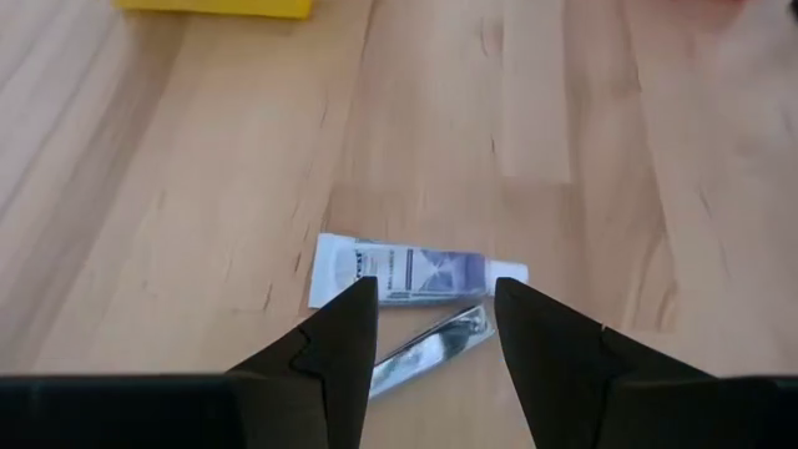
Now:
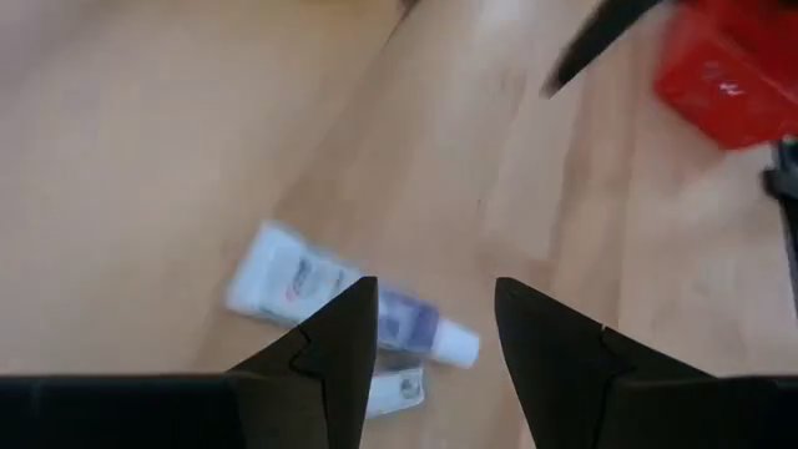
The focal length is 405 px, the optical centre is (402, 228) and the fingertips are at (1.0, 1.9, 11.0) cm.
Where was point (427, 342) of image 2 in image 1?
[480, 284]
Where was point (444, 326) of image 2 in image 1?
[491, 266]
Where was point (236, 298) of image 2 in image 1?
[315, 299]
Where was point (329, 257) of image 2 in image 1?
[380, 240]
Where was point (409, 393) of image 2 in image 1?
[479, 330]
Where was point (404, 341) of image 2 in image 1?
[460, 288]
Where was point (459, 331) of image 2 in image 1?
[507, 266]
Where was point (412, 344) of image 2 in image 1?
[467, 289]
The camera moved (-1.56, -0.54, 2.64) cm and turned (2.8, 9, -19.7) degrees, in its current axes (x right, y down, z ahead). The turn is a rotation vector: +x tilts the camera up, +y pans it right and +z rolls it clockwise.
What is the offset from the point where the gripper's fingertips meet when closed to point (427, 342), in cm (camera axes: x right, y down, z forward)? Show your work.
Match in image 1: (480, 284)
Lens distortion: small
Without the rotation = (480, 284) rotated by (-2.8, -9, 19.7) degrees = (391, 315)
Parallax in x = 391 - 427 = -36 px
Pixels from centre = 391 - 402 = -11 px
Depth = (focal length * move right - pixels from centre * move ahead) / parallax = (405 * (-1.56) - (-11) * 2.64) / (-36) = (-631.8 - (-29.04)) / (-36) = -602.76 / (-36) = 16.7 cm
Right of the camera = (x - centre x) * depth / focal length = (427 - 402) * 16.7 / 405 = 1.0 cm
Down from the camera = (y - centre y) * depth / focal length = (342 - 228) * 16.7 / 405 = 4.7 cm
Offset = (right, down, depth) - fingertips = (1.0, 4.7, 16.7) - (1.0, 1.9, 11.0) = (0.0, 2.8, 5.7) cm
Between the fingers? no
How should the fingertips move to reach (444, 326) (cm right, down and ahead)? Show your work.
Match in image 1: (491, 266)
Lens distortion: small
Without the rotation = (491, 266) rotated by (-2.8, -9, 19.7) degrees = (407, 302)
Parallax in x = 407 - 444 = -37 px
Pixels from centre = 407 - 402 = 5 px
Depth = (focal length * move right - pixels from centre * move ahead) / parallax = (405 * (-1.56) - 5 * 2.64) / (-37) = (-631.8 - 13.2) / (-37) = -645 / (-37) = 17.4 cm
Right of the camera = (x - centre x) * depth / focal length = (444 - 402) * 17.4 / 405 = 1.8 cm
Down from the camera = (y - centre y) * depth / focal length = (326 - 228) * 17.4 / 405 = 4.2 cm
Offset = (right, down, depth) - fingertips = (1.8, 4.2, 17.4) - (1.0, 1.9, 11.0) = (0.8, 2.3, 6.4) cm
Between the fingers? no
